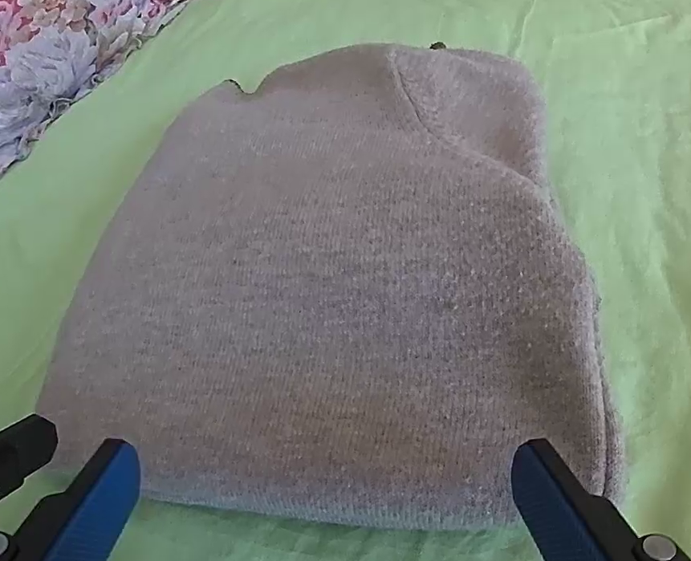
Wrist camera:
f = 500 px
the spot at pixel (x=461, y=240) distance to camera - 0.161 m
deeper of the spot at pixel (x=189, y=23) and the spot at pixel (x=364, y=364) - the spot at pixel (x=189, y=23)
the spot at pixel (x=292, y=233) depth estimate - 0.184 m
